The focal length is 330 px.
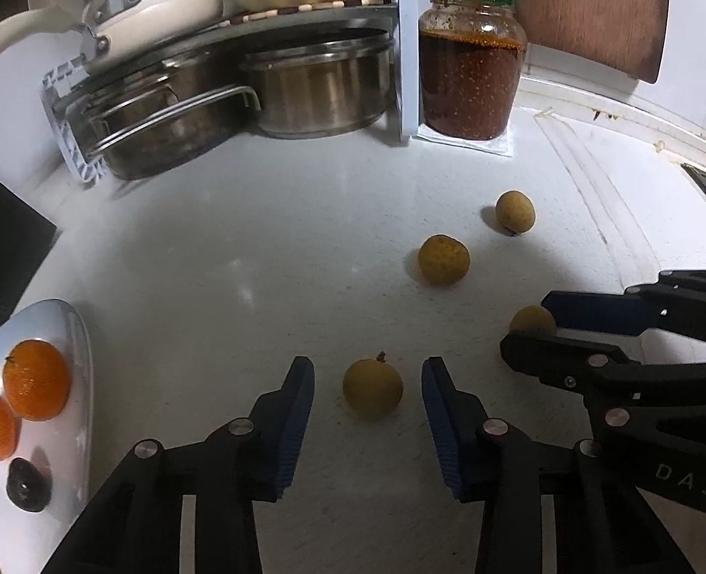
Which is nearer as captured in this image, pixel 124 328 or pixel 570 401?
pixel 570 401

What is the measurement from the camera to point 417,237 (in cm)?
19.5

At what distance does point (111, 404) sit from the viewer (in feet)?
0.439

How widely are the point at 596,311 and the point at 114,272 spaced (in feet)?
0.990

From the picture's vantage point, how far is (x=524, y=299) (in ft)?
0.518

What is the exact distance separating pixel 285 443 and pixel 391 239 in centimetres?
14.4

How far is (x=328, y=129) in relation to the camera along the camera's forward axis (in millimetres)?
292

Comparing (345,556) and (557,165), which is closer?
(345,556)

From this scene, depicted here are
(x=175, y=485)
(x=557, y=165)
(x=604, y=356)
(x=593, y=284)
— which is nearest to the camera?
(x=175, y=485)

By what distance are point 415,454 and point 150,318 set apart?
0.531ft

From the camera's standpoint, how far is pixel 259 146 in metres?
0.302

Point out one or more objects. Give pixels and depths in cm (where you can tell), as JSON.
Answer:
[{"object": "oval plate", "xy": [79, 341]}, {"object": "table", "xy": [211, 239], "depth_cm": 21.1}]

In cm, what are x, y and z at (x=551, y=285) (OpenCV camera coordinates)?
(11.2, 0.0, 16.2)

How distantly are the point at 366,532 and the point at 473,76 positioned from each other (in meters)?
0.311

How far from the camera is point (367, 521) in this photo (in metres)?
0.100

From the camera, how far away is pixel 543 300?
0.143 m

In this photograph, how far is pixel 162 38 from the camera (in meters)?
0.205

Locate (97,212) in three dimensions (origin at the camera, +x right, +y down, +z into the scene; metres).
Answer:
(-0.273, -0.077, 0.267)
